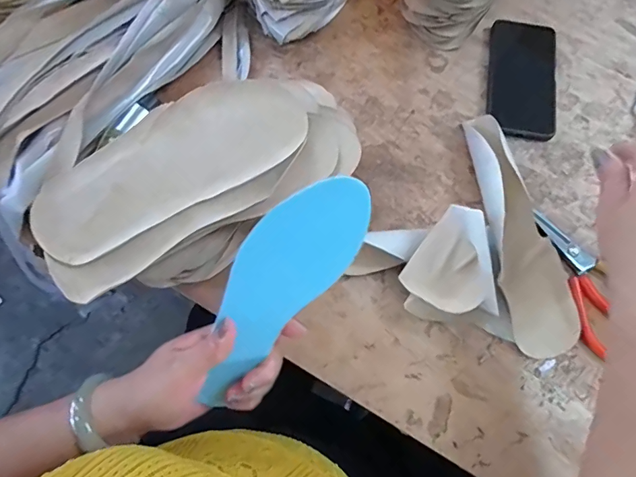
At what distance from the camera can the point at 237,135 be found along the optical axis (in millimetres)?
383

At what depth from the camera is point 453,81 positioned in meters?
0.519

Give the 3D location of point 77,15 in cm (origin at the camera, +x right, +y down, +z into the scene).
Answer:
(-26.5, -24.5, 47.4)

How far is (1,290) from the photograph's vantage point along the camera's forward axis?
1149 mm

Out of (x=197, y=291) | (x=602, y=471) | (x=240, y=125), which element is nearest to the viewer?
(x=602, y=471)

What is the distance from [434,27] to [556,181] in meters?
0.232

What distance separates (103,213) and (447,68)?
1.389ft

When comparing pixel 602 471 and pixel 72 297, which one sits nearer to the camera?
pixel 602 471

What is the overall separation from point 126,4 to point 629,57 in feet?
2.017

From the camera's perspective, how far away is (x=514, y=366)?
1.322ft

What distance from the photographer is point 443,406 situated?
39.0 cm

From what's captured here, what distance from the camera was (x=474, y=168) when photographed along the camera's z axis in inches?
18.46

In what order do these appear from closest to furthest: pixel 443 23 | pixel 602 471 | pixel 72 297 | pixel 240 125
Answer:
1. pixel 602 471
2. pixel 72 297
3. pixel 240 125
4. pixel 443 23

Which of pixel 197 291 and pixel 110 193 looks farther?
pixel 197 291

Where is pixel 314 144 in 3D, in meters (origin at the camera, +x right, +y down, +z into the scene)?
(-0.003, -0.088, 0.399)

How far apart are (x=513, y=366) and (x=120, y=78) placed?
1.642ft

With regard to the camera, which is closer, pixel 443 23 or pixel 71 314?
pixel 443 23

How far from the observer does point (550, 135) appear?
0.485 metres

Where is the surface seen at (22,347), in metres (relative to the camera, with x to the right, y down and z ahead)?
(-0.750, 0.276, 1.095)

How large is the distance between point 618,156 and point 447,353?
0.753 ft

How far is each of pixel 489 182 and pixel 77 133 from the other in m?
0.431

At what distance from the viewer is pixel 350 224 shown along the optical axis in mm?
290

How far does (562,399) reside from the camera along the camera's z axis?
15.51 inches
